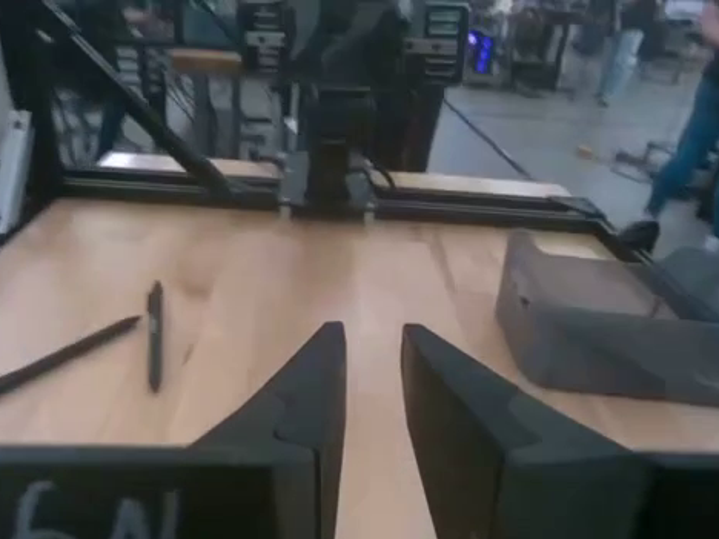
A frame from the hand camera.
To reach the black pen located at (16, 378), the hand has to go left.
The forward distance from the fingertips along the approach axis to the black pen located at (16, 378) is 8.4 inches.
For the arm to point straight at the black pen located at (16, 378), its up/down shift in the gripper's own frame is 5.5 inches down.
